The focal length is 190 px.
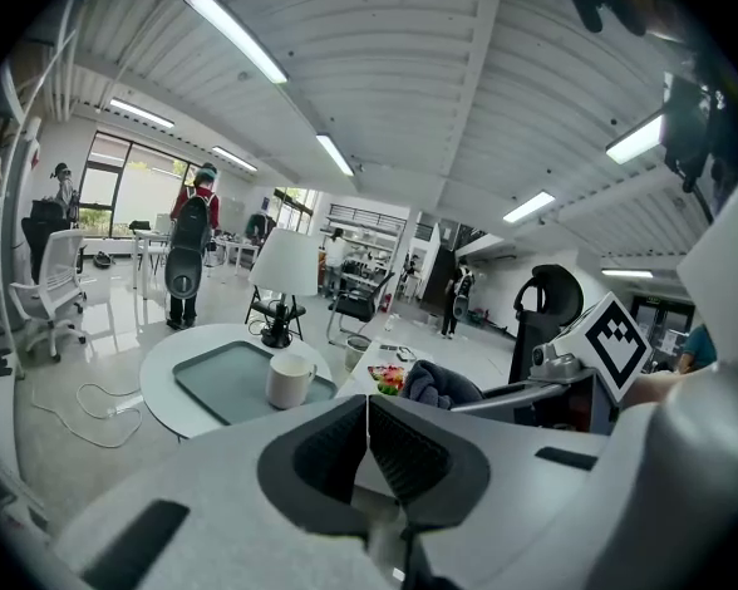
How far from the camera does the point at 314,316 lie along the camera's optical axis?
2.721 meters

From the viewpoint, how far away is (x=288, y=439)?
0.176ft

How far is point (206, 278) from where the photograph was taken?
2.914 metres

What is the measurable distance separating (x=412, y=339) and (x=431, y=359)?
187.5cm

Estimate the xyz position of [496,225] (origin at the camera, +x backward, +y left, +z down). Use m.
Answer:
(-3.625, -2.777, -1.542)

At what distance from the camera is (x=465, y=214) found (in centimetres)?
376.8

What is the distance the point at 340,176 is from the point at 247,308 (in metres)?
3.314

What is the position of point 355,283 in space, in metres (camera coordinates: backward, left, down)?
(-4.059, 0.282, -0.257)

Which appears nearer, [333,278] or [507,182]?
[507,182]

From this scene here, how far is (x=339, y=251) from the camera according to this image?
3.876 meters

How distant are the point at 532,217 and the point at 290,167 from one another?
5112 millimetres

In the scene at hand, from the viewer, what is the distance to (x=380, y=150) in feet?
8.607

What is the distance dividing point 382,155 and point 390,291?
2.709m

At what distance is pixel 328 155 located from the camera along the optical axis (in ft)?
10.004

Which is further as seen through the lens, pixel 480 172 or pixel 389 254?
pixel 389 254

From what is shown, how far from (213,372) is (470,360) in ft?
11.160

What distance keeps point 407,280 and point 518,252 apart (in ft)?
10.526

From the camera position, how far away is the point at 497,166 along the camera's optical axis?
2067mm

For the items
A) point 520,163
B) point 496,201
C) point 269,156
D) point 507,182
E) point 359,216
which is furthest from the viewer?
point 359,216

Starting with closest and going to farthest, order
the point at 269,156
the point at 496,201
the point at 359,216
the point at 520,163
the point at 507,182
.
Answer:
the point at 520,163
the point at 507,182
the point at 496,201
the point at 269,156
the point at 359,216

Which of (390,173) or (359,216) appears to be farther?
(359,216)

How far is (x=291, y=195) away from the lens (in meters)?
4.663

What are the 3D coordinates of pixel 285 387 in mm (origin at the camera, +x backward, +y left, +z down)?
(-319, 157, 174)
